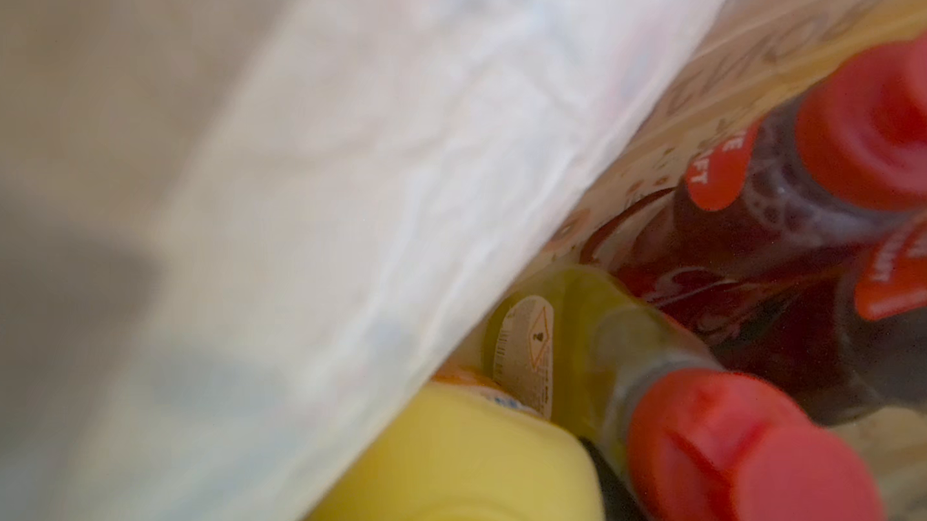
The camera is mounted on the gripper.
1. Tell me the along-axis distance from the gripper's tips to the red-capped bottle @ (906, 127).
Roughly 0.8 in
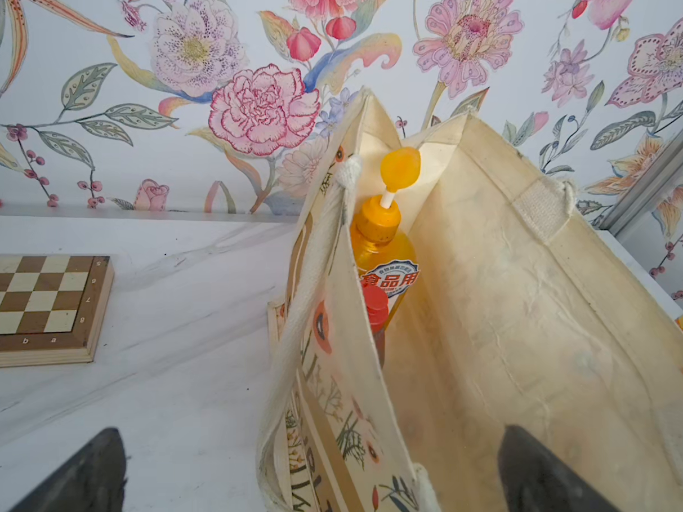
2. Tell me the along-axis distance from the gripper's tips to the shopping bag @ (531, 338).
Roughly 5.9 in
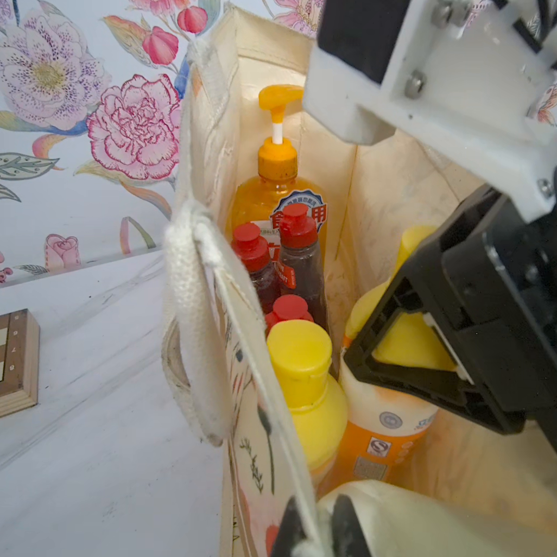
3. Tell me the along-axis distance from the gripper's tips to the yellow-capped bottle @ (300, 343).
Roughly 2.5 in
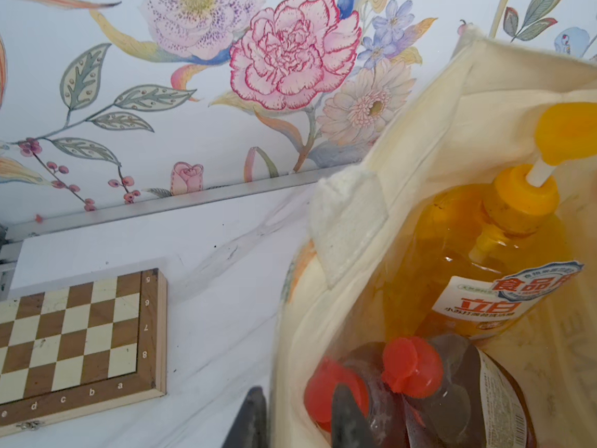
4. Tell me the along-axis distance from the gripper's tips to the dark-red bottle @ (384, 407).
Roughly 2.8 in
